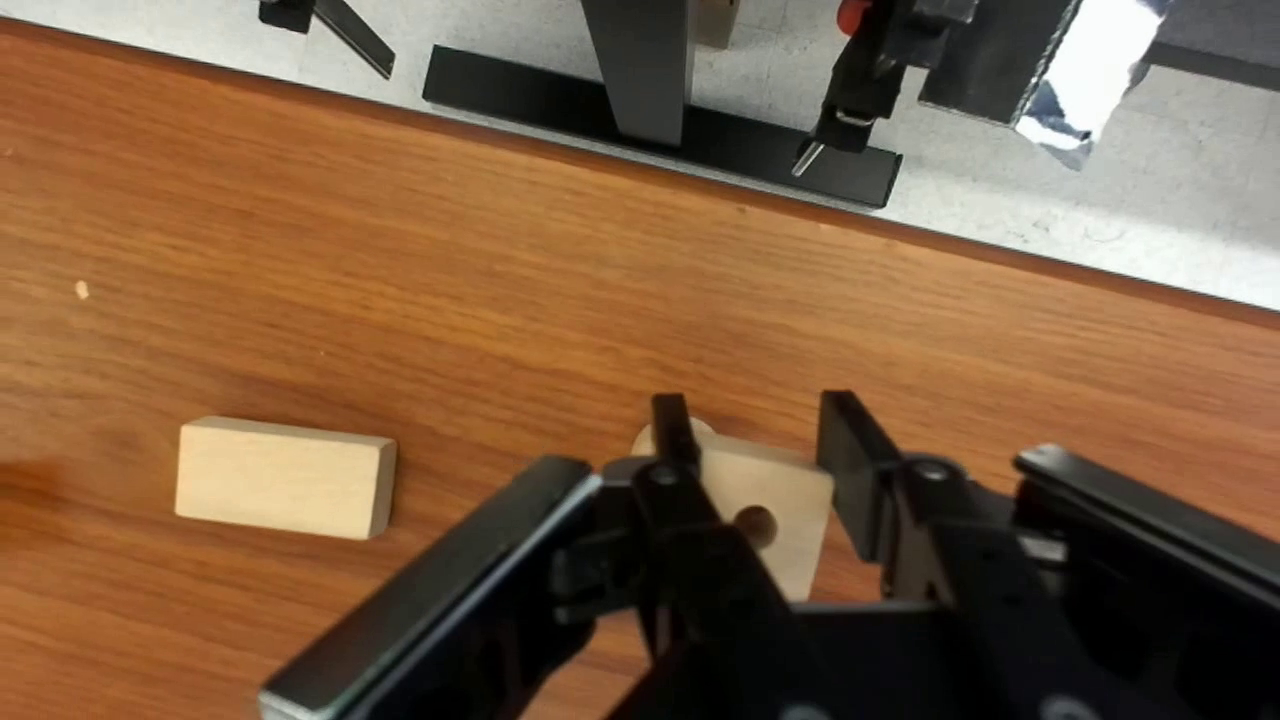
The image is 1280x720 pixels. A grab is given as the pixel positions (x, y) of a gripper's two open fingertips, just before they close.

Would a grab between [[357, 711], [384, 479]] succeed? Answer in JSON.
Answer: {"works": false, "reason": "finger_hits_object"}

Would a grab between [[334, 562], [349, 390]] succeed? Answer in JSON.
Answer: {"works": true}

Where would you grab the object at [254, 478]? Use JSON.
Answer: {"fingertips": [[289, 552], [305, 389]]}

